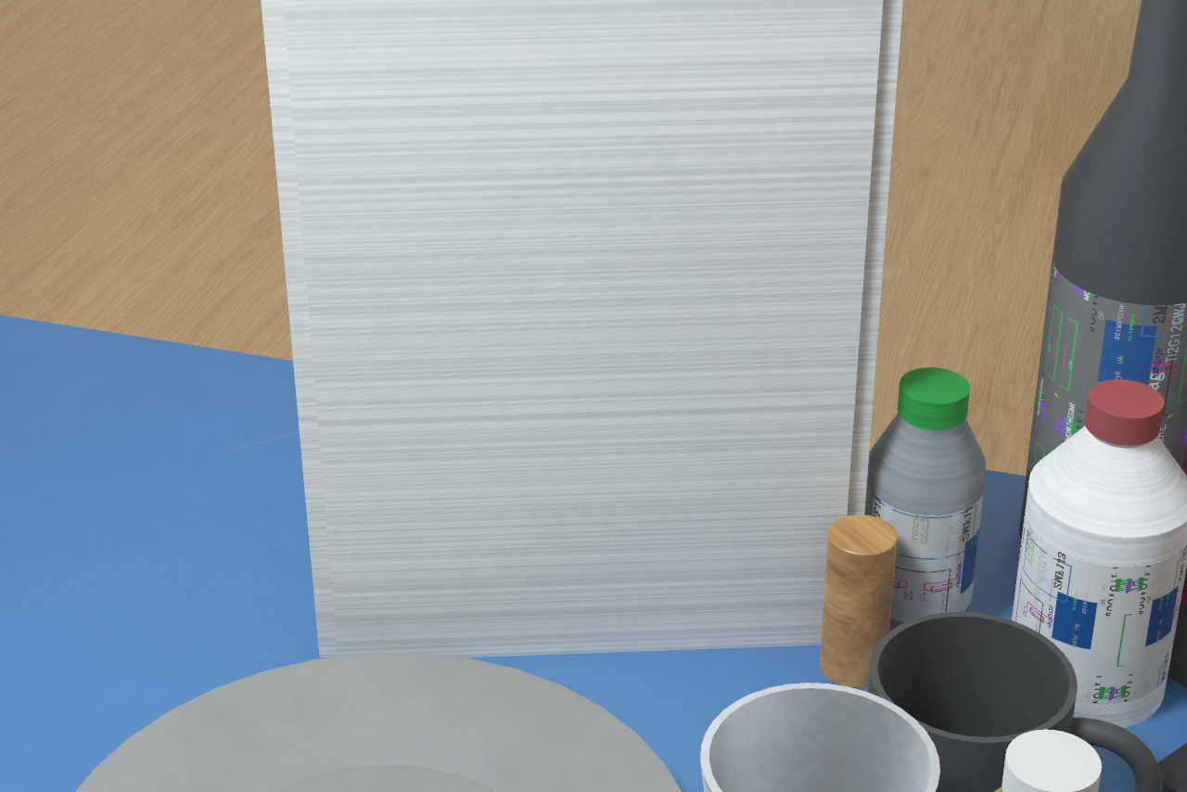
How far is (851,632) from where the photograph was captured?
938mm

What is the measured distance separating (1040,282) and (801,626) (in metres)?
1.620

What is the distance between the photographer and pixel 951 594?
96.3 centimetres

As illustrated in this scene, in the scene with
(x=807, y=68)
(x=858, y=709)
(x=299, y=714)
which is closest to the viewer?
(x=858, y=709)

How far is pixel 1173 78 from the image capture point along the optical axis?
0.905 metres

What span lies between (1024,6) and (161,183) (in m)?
1.318

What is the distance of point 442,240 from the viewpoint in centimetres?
86.2

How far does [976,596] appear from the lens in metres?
1.009

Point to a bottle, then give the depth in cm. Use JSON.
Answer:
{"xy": [1108, 553], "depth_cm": 88.1}

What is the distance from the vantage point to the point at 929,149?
2.822 m

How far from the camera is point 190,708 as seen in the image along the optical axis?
0.913 m

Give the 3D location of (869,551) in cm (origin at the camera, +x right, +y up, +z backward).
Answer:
(11.6, -6.5, -91.7)

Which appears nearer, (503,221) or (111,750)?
(503,221)

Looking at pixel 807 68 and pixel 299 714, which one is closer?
pixel 807 68

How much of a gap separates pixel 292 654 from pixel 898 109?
2.087 m

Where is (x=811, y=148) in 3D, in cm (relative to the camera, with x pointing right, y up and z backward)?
(8.5, 9.6, -84.9)

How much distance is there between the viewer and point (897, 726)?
76.7 centimetres

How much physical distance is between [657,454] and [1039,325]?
5.216 feet
